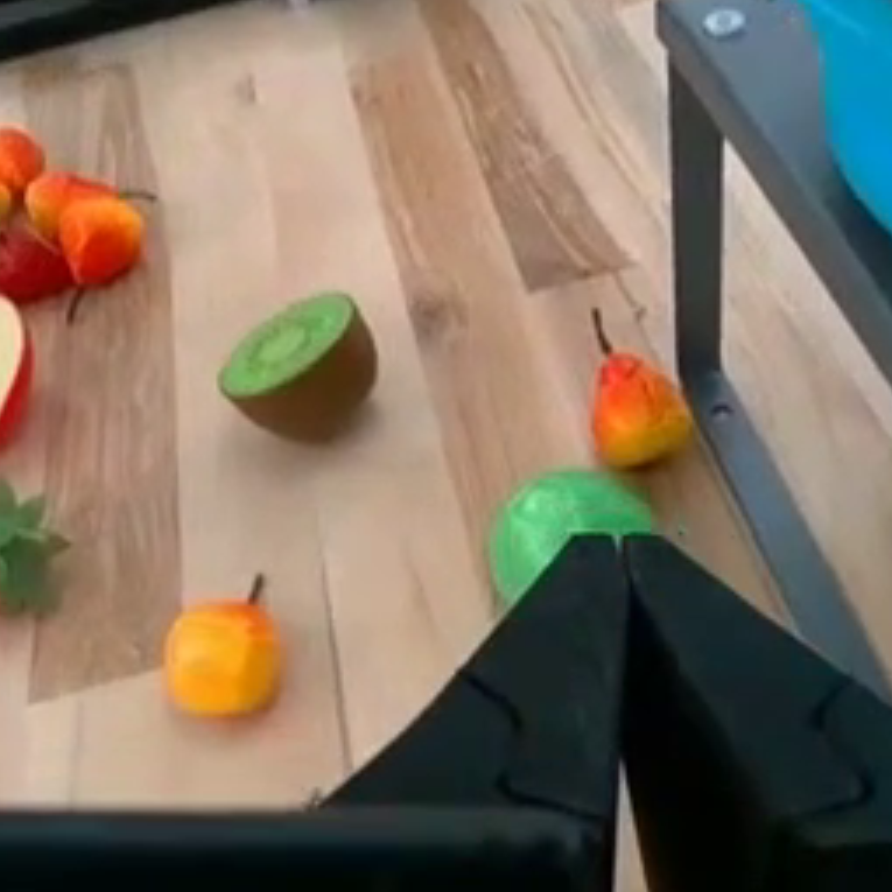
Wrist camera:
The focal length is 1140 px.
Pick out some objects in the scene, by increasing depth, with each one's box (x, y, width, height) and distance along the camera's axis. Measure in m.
1. orange yellow pear: [164, 574, 119, 143]; 0.300 m
2. orange yellow pear: [591, 311, 102, 158]; 0.340 m
3. halved kiwi: [217, 290, 161, 151]; 0.351 m
4. orange yellow pear: [56, 196, 87, 91]; 0.447 m
5. orange yellow pear: [21, 171, 101, 67]; 0.458 m

